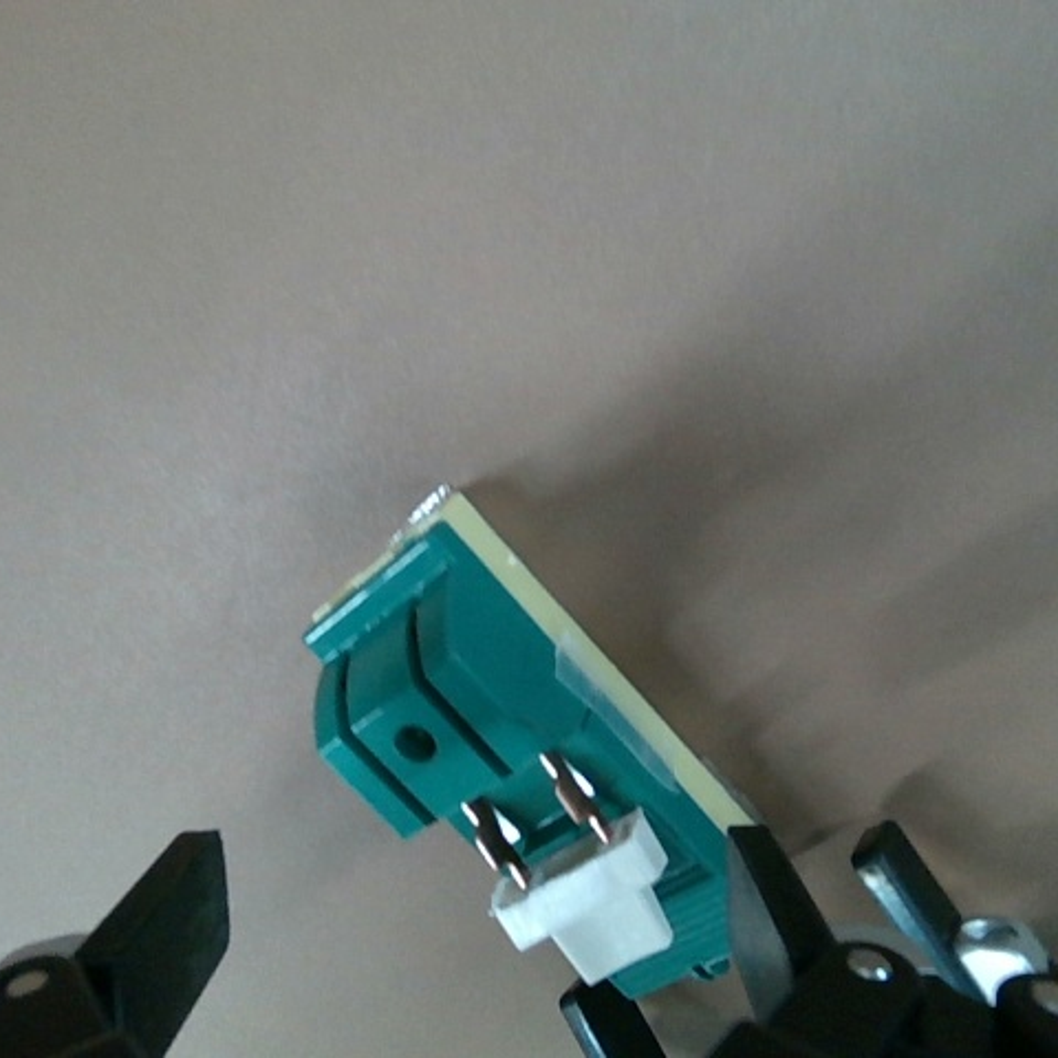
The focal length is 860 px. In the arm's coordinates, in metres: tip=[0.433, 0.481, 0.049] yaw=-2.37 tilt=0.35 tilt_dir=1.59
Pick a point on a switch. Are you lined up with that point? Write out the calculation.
Switch: at (486, 704)
Spot straight below the gripper: (496, 800)
Error right in the picture: about 0.001 m
Error up in the picture: about 0.027 m
Picture right, in the arm's axes = (cos(yaw), sin(yaw)) = (cos(-2.37), sin(-2.37)) = (-0.717, -0.697)
Picture up, in the arm's axes = (-sin(yaw), cos(yaw)) = (0.697, -0.717)
Move = error right * picture right + error up * picture up = 0.001 * (-0.717, -0.697) + 0.027 * (0.697, -0.717) = (0.018, -0.020) m
New position = tip + move = (0.433, 0.481) + (0.018, -0.020) = (0.451, 0.461) m
Distance to move = sqrt(0.018^2 + (-0.020)^2) = 0.027 m
Lined up (within 0.02 m)? 0.027 >= 0.02, so no
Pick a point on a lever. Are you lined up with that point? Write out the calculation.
Lever: at (594, 904)
Spot straight below the gripper: (496, 800)
Error right in the picture: about 0.022 m
Error up in the picture: about -0.019 m
Picture right, in the arm's axes = (cos(yaw), sin(yaw)) = (cos(-2.37), sin(-2.37)) = (-0.717, -0.697)
Picture up, in the arm's axes = (-sin(yaw), cos(yaw)) = (0.697, -0.717)
Move = error right * picture right + error up * picture up = 0.022 * (-0.717, -0.697) + (-0.019) * (0.697, -0.717) = (-0.029, -0.002) m
New position = tip + move = (0.433, 0.481) + (-0.029, -0.002) = (0.404, 0.479) m
Distance to move = sqrt((-0.029)^2 + (-0.002)^2) = 0.029 m
Lined up (within 0.02 m)? 0.029 >= 0.02, so no
